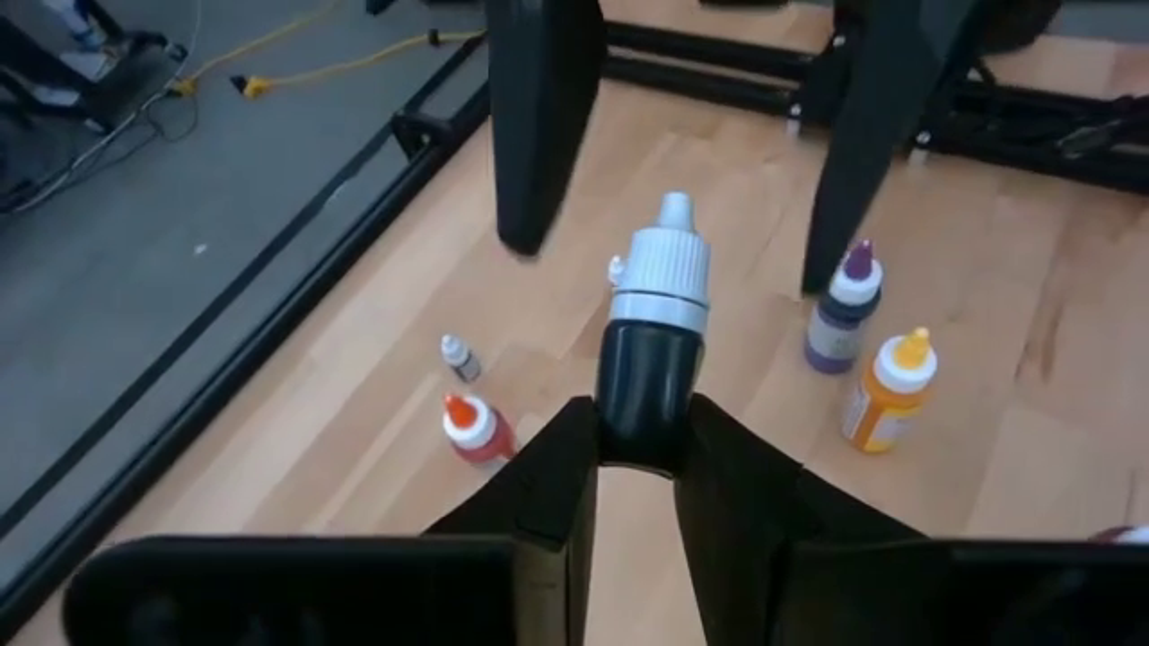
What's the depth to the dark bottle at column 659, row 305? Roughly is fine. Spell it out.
ten centimetres
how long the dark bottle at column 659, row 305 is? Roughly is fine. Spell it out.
five centimetres
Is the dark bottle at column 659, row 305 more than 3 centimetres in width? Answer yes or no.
no
